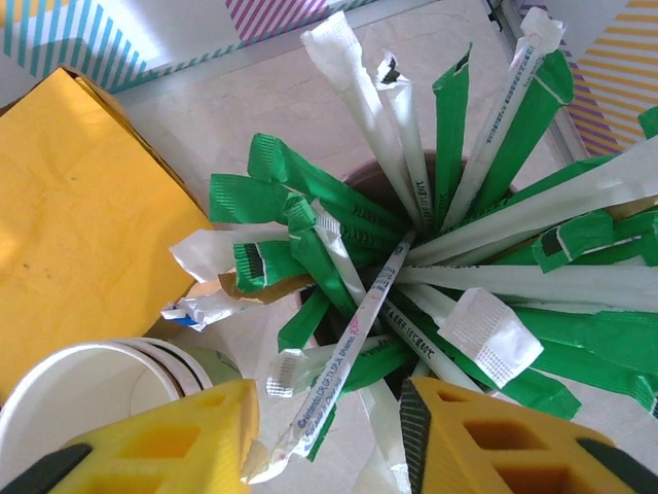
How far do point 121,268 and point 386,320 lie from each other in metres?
0.21

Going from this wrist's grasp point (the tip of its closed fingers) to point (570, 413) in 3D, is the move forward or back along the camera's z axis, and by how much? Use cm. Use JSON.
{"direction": "forward", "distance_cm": 2.1}

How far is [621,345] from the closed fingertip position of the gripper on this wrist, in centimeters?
7.2

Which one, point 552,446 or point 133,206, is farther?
point 133,206

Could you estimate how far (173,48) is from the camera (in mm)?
361

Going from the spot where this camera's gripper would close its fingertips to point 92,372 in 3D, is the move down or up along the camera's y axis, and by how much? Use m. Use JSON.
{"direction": "down", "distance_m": 0.030}

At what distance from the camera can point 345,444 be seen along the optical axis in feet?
0.97

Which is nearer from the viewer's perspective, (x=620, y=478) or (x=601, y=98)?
(x=620, y=478)

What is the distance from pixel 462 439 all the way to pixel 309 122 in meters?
0.33

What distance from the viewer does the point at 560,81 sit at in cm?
11.4

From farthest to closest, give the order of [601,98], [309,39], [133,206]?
[601,98], [133,206], [309,39]

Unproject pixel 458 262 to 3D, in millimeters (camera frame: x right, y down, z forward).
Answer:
(58, 6, 175)

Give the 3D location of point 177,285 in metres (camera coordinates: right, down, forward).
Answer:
(-0.105, 0.027, 0.288)

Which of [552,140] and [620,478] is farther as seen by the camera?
[552,140]

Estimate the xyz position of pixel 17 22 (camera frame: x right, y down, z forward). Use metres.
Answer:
(-0.225, -0.166, 0.295)

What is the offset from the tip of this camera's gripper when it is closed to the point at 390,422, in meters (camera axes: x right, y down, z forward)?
(0.019, 0.018, 0.031)

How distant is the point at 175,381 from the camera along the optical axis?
17.9cm

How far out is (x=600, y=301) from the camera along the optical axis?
10.4cm

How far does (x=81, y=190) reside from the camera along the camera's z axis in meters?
0.31

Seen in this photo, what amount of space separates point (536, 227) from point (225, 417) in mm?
108

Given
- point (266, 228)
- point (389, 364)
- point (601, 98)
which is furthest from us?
point (601, 98)

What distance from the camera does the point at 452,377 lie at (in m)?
0.14

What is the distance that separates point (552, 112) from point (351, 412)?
9.75 inches

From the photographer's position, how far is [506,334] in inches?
3.57

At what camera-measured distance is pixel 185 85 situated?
0.38 metres

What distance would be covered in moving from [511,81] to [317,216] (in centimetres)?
7.3

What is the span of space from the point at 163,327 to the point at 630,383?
274 millimetres
